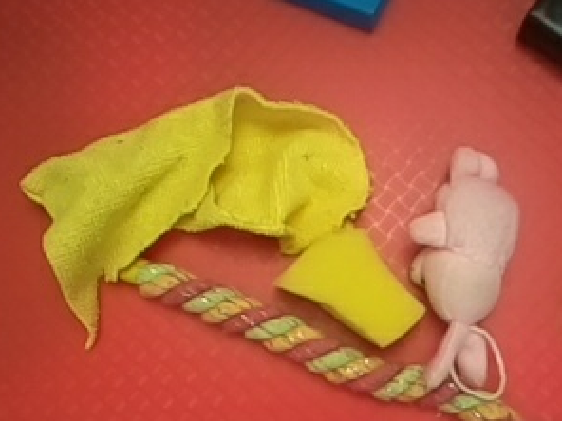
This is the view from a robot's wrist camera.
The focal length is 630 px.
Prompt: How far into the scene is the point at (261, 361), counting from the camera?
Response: Close to 28.6 centimeters.

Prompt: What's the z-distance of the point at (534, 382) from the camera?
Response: About 26.8 centimeters.

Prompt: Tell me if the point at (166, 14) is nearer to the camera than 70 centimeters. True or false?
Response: true

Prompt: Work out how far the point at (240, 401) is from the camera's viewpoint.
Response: The depth is 28.3 centimeters.

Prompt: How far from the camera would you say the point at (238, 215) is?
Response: About 28.5 centimeters from the camera.

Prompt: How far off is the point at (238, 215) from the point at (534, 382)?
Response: My estimate is 15.5 centimeters.

